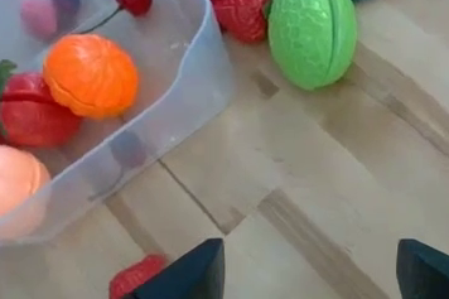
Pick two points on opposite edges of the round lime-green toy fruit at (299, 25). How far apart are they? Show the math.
Actual span: about 4.8 cm
Edge pixels: (269, 25), (356, 25)
Span in pixels = 356 - 269 = 87 px
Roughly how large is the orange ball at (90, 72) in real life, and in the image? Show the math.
Actual span: about 4.9 cm
Edge pixels: (90, 34), (90, 117)
Span in pixels = 117 - 34 = 83 px
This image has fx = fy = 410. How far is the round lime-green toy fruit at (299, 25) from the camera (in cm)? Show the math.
Distance = focal length * actual span / span in pixels = 410 * 4.8 / 87 = 22.6 cm
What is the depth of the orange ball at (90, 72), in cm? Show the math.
Distance = focal length * actual span / span in pixels = 410 * 4.9 / 83 = 24.2 cm
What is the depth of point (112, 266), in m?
0.252
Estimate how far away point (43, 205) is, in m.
0.220
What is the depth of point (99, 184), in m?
0.247
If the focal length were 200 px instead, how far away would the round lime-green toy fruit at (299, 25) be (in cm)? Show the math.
Distance = focal length * actual span / span in pixels = 200 * 4.8 / 87 = 11.0 cm
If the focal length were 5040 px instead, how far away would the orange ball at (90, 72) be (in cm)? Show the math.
Distance = focal length * actual span / span in pixels = 5040 * 4.9 / 83 = 297.5 cm
